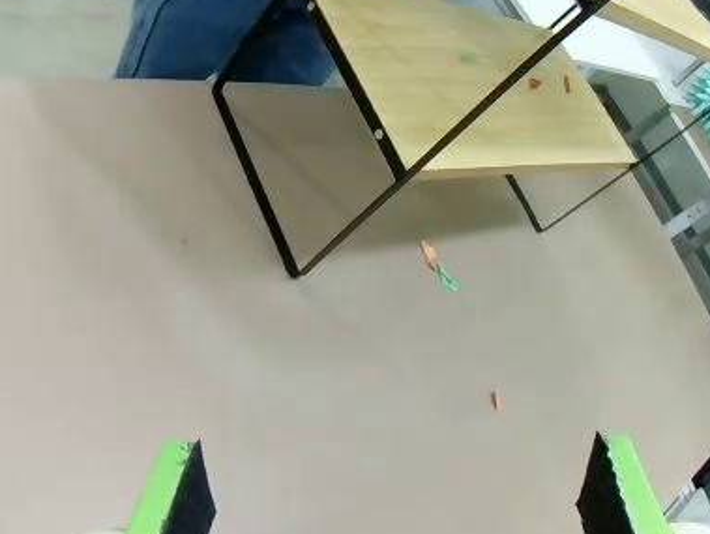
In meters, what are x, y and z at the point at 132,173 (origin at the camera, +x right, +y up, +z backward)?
(-0.191, 0.081, -0.554)

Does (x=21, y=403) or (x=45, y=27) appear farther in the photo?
(x=45, y=27)

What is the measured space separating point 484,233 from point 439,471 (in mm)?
327

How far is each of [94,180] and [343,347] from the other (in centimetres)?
25.7

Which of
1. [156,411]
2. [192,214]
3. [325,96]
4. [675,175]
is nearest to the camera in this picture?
[156,411]

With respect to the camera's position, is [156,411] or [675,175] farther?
[675,175]

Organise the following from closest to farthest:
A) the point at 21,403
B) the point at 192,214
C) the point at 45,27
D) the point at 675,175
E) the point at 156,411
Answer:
the point at 21,403 < the point at 156,411 < the point at 192,214 < the point at 45,27 < the point at 675,175

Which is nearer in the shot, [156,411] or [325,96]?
[156,411]

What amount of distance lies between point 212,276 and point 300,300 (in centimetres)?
8.3

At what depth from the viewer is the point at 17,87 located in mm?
529

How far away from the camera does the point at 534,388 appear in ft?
2.338

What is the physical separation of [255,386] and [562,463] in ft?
1.165

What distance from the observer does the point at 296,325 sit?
0.573 meters

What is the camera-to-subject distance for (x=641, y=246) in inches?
41.26

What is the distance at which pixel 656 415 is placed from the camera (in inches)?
32.68

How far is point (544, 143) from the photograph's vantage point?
618mm

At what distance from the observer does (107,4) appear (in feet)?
6.096

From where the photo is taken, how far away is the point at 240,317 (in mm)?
544

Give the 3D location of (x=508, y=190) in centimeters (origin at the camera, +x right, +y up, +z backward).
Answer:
(20.6, 10.4, -89.0)

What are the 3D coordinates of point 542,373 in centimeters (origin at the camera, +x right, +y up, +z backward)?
(21.0, -11.9, -73.1)

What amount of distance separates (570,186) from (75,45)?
1.410 meters

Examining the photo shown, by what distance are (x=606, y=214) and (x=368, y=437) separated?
65.1 cm

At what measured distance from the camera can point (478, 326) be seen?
708 millimetres
